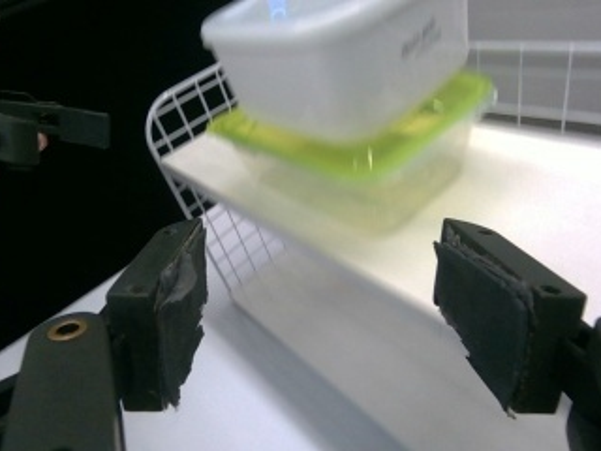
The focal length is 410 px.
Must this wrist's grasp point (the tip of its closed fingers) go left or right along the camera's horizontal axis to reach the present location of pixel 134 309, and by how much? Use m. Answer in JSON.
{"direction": "left", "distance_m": 0.033}

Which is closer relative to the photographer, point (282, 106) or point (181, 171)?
point (282, 106)

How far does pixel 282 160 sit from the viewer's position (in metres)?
0.219

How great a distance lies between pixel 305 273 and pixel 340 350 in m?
0.116

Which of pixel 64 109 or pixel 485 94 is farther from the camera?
pixel 64 109

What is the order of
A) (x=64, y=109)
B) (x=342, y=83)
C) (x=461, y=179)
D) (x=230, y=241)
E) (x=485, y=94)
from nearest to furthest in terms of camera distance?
(x=342, y=83)
(x=485, y=94)
(x=461, y=179)
(x=64, y=109)
(x=230, y=241)

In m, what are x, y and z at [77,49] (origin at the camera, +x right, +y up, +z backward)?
(-0.551, 0.435, -0.985)

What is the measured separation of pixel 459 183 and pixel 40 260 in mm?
1235

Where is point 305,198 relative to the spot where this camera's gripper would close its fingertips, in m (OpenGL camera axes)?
(-0.002, 0.024, -0.149)

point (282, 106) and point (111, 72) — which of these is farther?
point (111, 72)

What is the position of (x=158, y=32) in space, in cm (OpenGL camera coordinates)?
(-38.4, 52.2, -108.7)

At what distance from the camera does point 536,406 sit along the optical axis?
0.075m

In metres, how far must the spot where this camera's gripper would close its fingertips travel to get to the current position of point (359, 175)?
0.080

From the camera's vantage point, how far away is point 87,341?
62 mm

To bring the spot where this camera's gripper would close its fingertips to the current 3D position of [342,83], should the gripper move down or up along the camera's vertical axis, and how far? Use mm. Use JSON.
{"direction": "up", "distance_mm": 68}

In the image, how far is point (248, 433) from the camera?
36.9 centimetres

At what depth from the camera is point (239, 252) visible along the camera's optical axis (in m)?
0.552

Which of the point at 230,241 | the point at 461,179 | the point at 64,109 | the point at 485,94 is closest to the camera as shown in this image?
the point at 485,94

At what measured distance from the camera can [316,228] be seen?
0.780 ft

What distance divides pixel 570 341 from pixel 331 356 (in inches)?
13.36

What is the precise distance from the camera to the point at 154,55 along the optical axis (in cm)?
109.9

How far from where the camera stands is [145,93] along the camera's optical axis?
3.671 ft

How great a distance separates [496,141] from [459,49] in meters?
0.071

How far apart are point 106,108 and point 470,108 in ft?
3.587

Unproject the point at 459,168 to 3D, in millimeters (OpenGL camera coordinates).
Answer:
(92, 33, -239)

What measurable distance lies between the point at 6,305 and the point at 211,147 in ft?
3.750

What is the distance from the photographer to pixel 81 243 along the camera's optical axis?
1.181 metres
